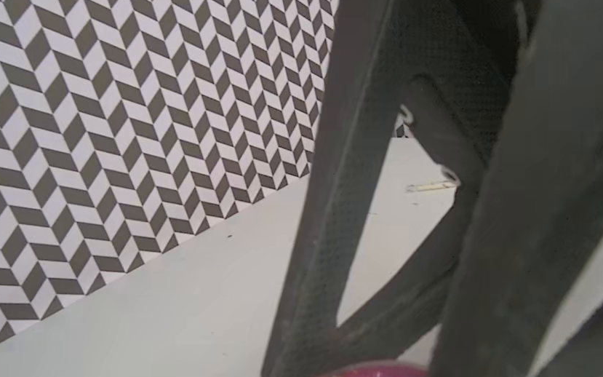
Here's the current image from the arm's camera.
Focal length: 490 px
Seen from the camera, of the spot at column 214, row 191 and the spot at column 39, row 258 the further one is the spot at column 214, row 191.
The Euclidean distance from the spot at column 214, row 191 to the spot at column 39, row 258 measures 21.5 centimeters.
The spot at column 364, row 108 and the spot at column 174, row 200 are 57.0 centimeters apart.
Looking through the camera, the spot at column 174, row 200 is about 63.5 centimeters away.
Seen from the camera, the spot at column 239, row 245 lies at a depth of 56.3 centimeters.
The spot at column 364, row 108 lies at roughly 9.0 centimeters from the camera.
Looking at the spot at column 130, row 236 and the spot at column 125, row 295, what sits nearer the lens is the spot at column 125, row 295.
